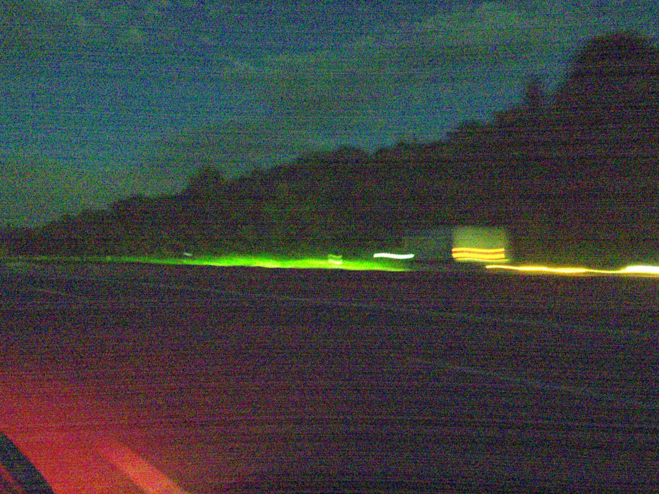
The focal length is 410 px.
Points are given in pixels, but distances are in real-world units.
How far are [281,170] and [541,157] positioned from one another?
91.3 ft

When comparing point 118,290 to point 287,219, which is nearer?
point 118,290

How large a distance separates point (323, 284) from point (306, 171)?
32026 mm

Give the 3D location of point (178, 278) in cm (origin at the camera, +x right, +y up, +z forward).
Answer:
(-697, -143, 1911)

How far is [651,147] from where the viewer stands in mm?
23565

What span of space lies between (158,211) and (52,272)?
113ft

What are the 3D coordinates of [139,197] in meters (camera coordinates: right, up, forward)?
(-30.87, 7.83, 66.93)

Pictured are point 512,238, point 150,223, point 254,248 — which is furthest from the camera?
point 150,223

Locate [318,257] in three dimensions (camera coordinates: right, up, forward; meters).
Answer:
(-1.20, -1.04, 43.12)

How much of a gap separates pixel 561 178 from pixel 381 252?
1606cm

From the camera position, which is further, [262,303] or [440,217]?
[440,217]

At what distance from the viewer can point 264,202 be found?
159ft

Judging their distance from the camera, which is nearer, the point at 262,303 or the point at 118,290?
the point at 262,303

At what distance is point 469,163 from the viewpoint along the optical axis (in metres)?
30.9

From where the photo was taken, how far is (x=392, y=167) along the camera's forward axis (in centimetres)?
3813

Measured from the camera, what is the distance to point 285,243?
49290 mm

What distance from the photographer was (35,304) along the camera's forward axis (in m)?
12.4

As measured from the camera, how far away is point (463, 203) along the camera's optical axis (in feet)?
106

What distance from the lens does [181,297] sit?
1376cm

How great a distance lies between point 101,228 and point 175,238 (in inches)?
965

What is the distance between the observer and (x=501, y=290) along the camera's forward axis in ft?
31.0

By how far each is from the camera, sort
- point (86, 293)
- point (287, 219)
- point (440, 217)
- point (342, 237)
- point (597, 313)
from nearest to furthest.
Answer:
point (597, 313) < point (86, 293) < point (440, 217) < point (342, 237) < point (287, 219)

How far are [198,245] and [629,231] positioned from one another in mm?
50694
